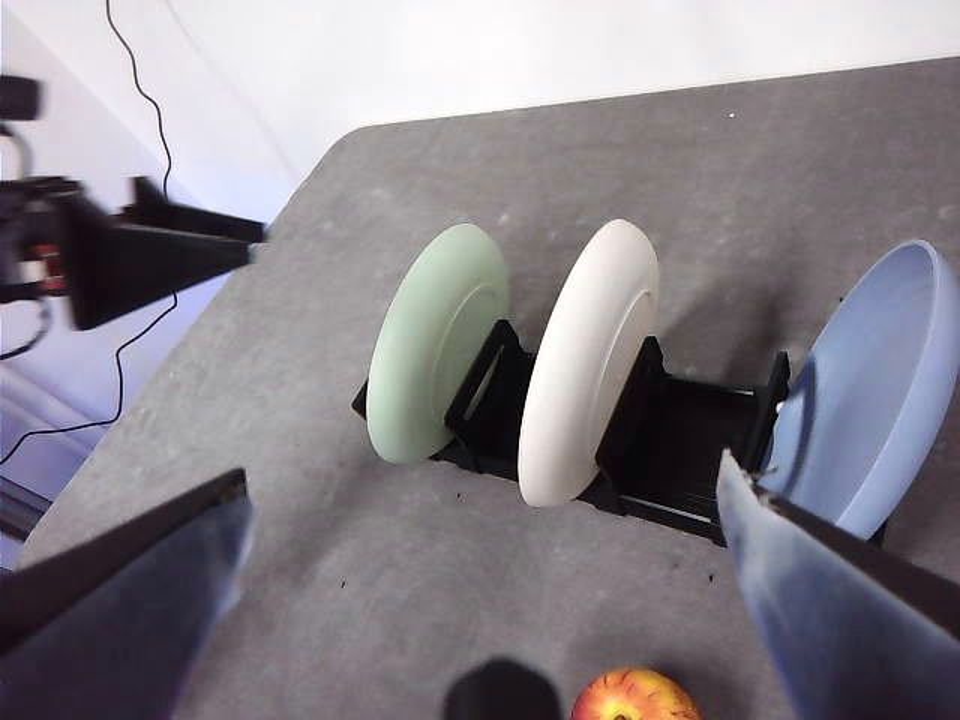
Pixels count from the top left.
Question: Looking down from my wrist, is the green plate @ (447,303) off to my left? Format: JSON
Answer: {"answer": true}

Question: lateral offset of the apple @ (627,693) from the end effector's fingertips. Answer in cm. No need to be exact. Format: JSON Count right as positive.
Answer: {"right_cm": 7}

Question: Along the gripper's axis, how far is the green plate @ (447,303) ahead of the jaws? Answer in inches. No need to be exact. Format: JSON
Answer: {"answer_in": 13}

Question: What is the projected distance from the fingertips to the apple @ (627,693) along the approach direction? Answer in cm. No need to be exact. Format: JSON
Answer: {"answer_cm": 16}

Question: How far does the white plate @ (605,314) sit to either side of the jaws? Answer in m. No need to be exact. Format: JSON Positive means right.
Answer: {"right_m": 0.06}

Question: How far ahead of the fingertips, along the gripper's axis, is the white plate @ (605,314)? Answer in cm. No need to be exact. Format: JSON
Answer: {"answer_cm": 24}

